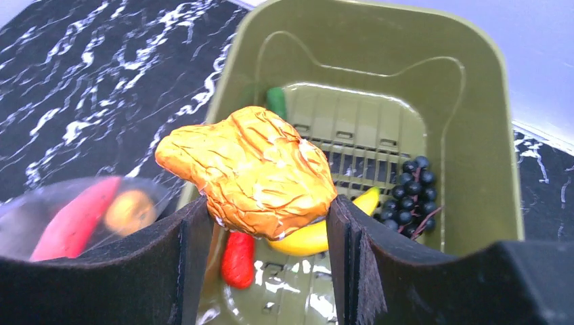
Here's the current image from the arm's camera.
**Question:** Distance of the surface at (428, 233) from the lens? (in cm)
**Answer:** ~37 centimeters

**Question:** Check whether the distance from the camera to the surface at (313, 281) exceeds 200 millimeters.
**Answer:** yes

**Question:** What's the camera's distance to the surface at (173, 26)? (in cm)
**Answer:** ~52 centimeters

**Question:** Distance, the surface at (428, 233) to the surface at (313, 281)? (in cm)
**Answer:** ~15 centimeters

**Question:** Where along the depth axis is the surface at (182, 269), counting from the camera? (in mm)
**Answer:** ~94 millimeters

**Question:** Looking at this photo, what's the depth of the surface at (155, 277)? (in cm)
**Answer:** ~7 centimeters

